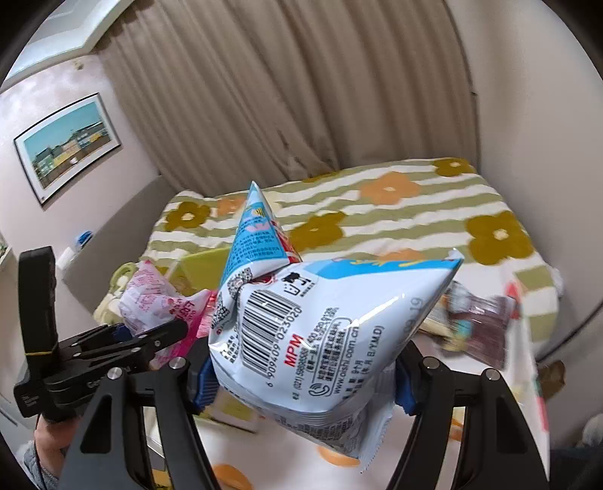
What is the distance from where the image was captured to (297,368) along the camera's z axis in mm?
63

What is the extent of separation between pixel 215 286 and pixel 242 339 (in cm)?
50.8

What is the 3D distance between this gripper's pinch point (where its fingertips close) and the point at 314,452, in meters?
0.268

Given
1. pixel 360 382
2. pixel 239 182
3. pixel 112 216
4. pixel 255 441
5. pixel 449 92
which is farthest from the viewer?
pixel 239 182

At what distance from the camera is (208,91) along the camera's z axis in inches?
43.49

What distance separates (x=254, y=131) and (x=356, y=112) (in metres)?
0.631

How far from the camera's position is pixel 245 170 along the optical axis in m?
1.511

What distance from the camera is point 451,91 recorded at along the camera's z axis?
886 mm

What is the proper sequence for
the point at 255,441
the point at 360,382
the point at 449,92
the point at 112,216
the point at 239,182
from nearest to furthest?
the point at 360,382, the point at 255,441, the point at 449,92, the point at 112,216, the point at 239,182

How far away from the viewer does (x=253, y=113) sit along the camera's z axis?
1.171 m

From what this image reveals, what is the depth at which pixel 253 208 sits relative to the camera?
0.336ft

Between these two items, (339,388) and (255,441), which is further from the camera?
(255,441)

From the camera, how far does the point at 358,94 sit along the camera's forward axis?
1.054 meters

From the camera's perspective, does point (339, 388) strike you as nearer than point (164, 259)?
Yes

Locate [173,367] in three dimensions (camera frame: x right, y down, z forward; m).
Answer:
(-0.052, 0.045, 0.075)

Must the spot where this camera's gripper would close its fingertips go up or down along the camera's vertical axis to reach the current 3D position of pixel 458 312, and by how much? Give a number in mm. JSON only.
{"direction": "down", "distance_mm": 43}

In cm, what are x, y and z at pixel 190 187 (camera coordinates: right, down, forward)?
(-86.5, -54.3, 160.5)

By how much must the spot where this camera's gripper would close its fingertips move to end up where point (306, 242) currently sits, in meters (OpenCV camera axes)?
(0.017, -0.091, 0.778)

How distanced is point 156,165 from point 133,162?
8.12 inches

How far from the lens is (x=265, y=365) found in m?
0.068

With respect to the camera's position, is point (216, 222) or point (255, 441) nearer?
point (255, 441)

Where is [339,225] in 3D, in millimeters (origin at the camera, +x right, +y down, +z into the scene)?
(151, -124, 912)

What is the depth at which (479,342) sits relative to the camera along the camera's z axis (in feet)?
0.777

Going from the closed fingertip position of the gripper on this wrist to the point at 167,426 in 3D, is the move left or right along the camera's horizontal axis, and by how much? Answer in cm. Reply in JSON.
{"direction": "left", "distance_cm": 4.1}

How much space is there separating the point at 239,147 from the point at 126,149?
3.034ft

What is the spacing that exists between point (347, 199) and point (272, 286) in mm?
1023

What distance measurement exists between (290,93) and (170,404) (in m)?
1.435
